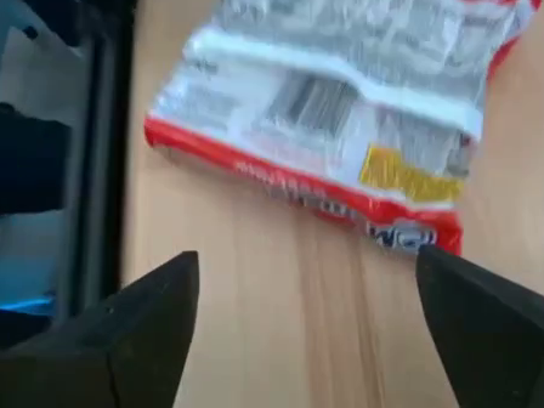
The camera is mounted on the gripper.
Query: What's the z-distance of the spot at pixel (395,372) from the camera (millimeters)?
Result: 116
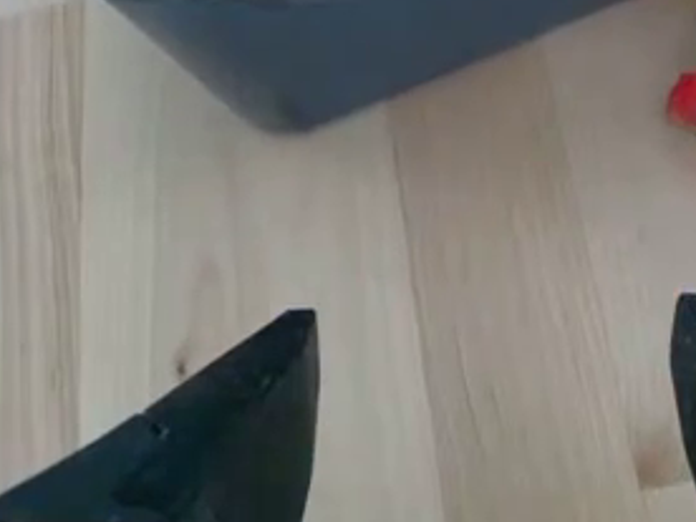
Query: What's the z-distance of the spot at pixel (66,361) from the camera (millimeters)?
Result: 223
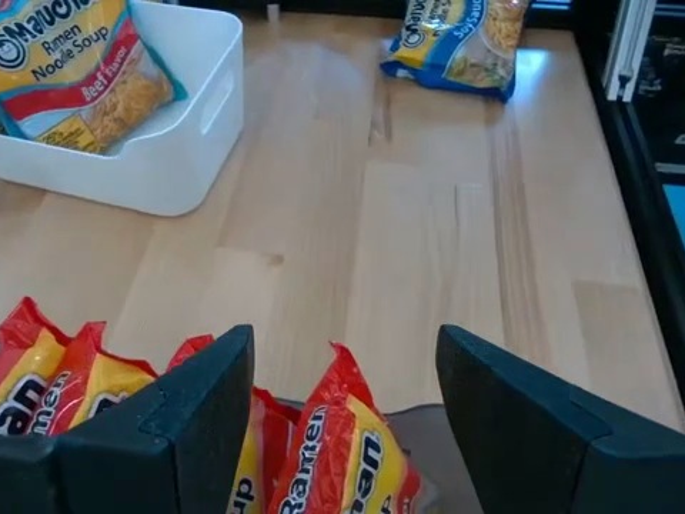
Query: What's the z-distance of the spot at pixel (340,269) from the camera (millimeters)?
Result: 306
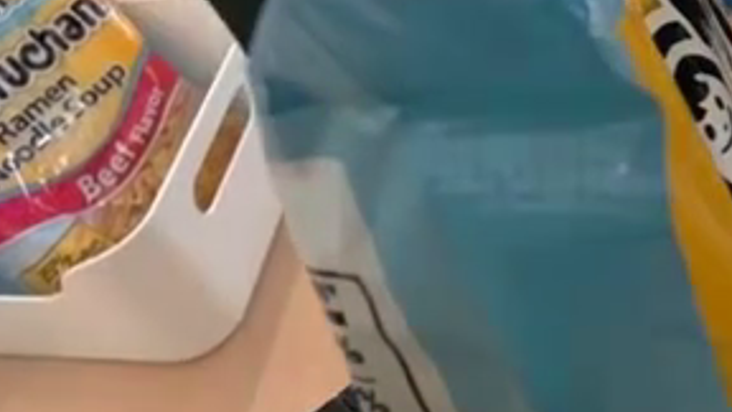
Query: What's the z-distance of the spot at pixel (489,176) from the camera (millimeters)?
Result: 53
